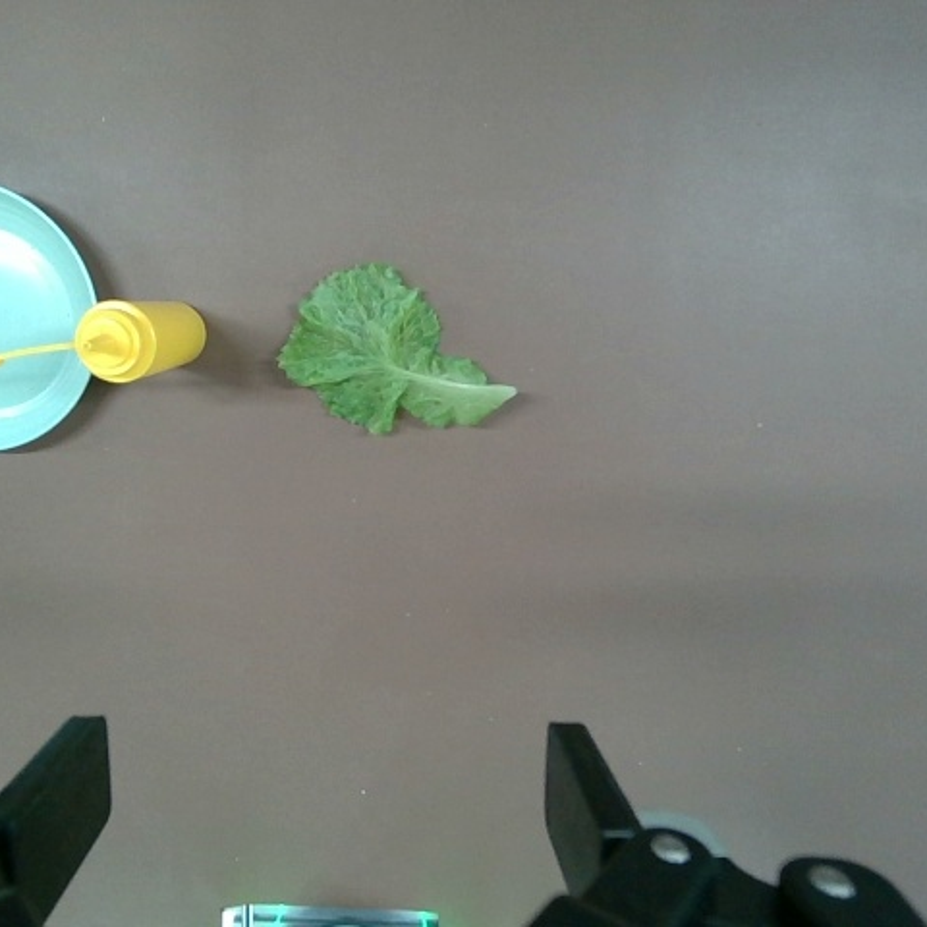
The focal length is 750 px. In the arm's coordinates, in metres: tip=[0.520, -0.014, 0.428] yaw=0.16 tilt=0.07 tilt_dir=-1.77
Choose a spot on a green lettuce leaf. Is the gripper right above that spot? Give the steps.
Green lettuce leaf: pixel (364, 342)
Going straight down, the gripper lands at: (376, 445)
Gap right in the picture ~ -0.008 m
Gap up in the picture ~ 0.080 m
Picture right, in the arm's axes = (cos(yaw), sin(yaw)) = (cos(0.16), sin(0.16)) = (0.987, 0.159)
Picture up, in the arm's axes = (-sin(yaw), cos(yaw)) = (-0.159, 0.987)
Move = gap right * picture right + gap up * picture up = -0.008 * (0.987, 0.159) + 0.080 * (-0.159, 0.987) = (-0.021, 0.078) m
Target = tip + move = (0.520, -0.014) + (-0.021, 0.078) = (0.499, 0.064) m
Distance to move = sqrt((-0.021)**2 + 0.078**2) = 0.081 m
Lined up (within 0.02 m)? 0.081 >= 0.02, so no
